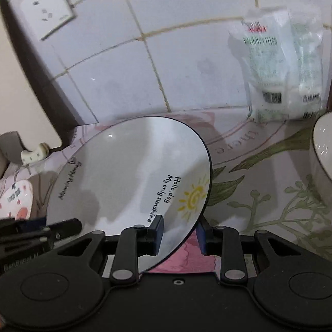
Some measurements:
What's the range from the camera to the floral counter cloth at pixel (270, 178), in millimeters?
The depth is 171 millimeters.
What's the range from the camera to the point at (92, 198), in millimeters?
The depth is 207 millimeters.
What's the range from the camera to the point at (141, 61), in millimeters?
The depth is 242 millimeters.
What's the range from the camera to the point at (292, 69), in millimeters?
The depth is 158 millimeters.
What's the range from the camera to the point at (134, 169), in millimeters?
The depth is 212 millimeters.
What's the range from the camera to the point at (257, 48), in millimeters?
The depth is 156 millimeters.
